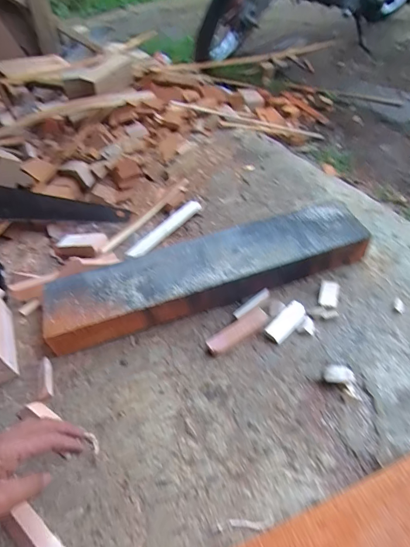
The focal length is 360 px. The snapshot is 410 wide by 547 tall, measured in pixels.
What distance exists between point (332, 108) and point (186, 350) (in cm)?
116.3

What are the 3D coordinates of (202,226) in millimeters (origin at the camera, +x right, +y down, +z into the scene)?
(-5, -106, 804)

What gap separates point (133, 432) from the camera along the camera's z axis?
0.507 meters

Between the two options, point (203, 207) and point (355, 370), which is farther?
point (203, 207)

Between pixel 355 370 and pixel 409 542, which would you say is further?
pixel 355 370

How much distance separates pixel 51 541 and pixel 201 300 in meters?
0.371

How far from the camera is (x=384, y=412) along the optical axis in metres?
0.488

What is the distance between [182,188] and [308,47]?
1.525m

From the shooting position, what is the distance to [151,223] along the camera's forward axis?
837 mm

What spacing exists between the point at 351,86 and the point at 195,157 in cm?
80.5

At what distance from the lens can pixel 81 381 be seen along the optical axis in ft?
1.876

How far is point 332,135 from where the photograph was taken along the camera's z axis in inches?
47.81

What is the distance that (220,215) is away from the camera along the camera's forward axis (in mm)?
819

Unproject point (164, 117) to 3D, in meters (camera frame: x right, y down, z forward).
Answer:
(-0.119, -0.458, 1.060)

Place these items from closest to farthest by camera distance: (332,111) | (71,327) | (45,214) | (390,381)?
1. (390,381)
2. (71,327)
3. (45,214)
4. (332,111)

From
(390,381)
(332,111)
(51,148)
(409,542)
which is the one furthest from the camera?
(332,111)

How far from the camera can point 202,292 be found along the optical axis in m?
0.598

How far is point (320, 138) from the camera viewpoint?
1197mm

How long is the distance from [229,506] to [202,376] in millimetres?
175

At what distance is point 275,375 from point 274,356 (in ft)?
0.103

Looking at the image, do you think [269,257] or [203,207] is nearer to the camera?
[269,257]

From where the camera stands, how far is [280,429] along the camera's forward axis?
0.491 metres

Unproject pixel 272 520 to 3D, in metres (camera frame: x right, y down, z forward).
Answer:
(0.079, 0.291, 0.422)
